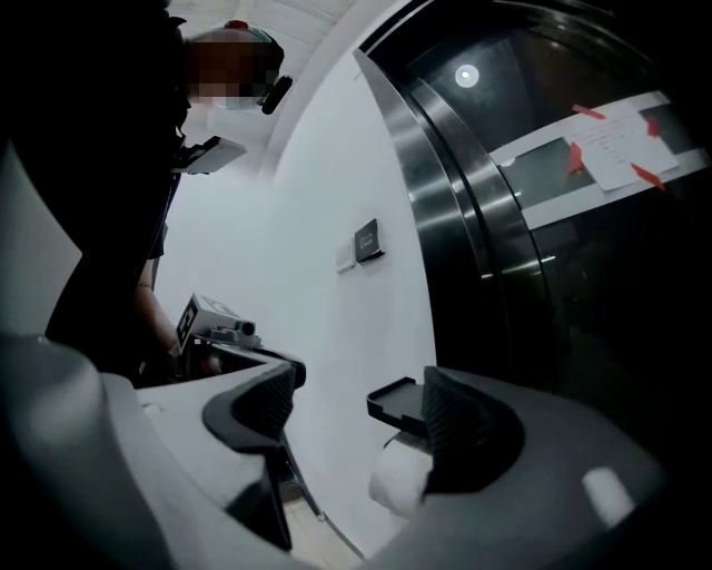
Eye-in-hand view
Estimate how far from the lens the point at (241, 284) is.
1.603 m
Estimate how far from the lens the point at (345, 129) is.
0.647 m
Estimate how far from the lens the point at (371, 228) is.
0.402 m
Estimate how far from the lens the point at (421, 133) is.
0.261 m
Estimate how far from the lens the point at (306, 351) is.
0.618 m
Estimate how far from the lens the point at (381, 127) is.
0.448 m
